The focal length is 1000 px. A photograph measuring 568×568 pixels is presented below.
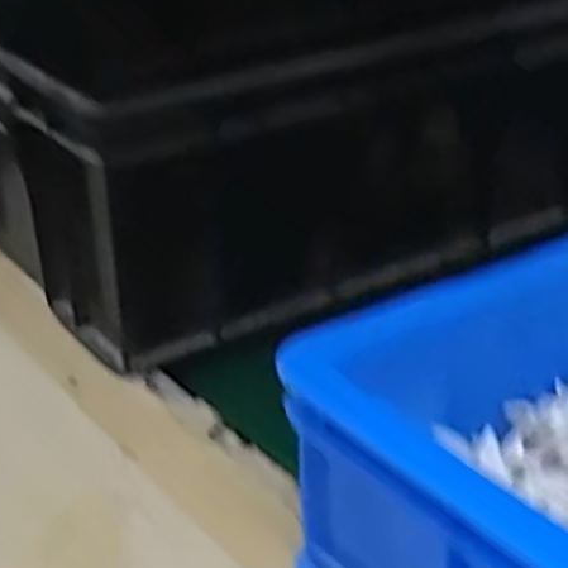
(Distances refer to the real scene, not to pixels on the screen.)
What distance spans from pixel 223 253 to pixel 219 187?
4.4cm

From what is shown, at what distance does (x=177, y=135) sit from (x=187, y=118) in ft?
0.035

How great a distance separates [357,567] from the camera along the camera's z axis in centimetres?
42.6

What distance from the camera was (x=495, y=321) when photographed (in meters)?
0.476

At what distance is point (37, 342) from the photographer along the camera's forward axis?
2.092 ft

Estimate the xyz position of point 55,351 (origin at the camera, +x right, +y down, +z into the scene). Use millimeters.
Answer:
(-147, 43, 632)

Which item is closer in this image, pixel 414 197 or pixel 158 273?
pixel 158 273

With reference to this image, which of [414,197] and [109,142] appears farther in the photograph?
[414,197]

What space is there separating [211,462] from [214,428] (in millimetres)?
22

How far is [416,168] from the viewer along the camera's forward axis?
0.683m

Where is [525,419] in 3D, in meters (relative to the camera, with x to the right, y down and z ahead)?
(0.108, 0.061, 0.459)

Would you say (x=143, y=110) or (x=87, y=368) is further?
(x=87, y=368)

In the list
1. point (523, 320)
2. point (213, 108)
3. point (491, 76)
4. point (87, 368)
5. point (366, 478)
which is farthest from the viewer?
point (491, 76)

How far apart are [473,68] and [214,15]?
451 millimetres

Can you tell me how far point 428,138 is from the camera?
2.229 ft

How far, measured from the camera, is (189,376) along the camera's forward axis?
0.629m

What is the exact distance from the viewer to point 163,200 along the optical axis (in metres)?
0.564

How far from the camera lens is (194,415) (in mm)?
562

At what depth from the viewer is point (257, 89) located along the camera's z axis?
56.4cm

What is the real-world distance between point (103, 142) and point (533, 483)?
0.271m

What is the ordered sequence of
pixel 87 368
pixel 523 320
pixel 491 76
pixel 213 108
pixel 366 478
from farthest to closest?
pixel 491 76
pixel 87 368
pixel 213 108
pixel 523 320
pixel 366 478

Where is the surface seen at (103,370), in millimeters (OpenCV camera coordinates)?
(-112, 53, 611)

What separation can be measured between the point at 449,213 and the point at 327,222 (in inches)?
5.05
